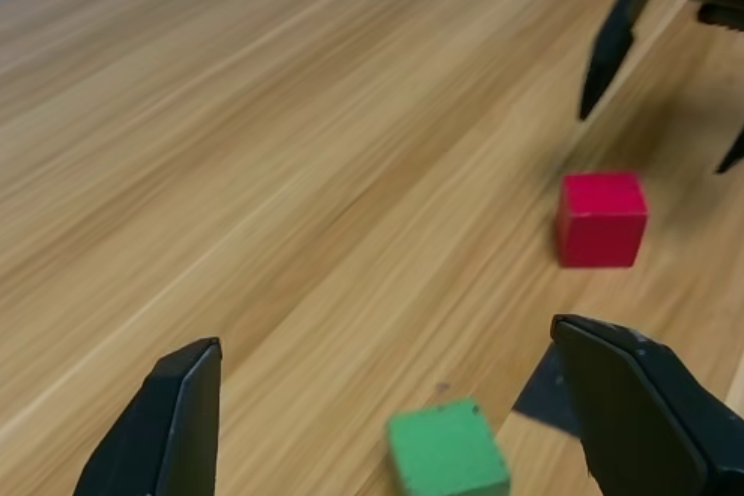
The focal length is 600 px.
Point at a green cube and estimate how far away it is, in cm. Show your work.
Position in the image: (448, 469)
Edges: (397, 482), (502, 454)
Size in pixels = sqrt((502 - 397)^2 + (482 - 454)^2) = 109 px
Real size ≈ 4.2 cm
Depth = focal length * real size / size in pixels = 600 * 4.2 / 109 = 23.1 cm
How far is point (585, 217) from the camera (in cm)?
32.1
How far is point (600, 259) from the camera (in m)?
0.34
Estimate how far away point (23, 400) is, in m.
0.32
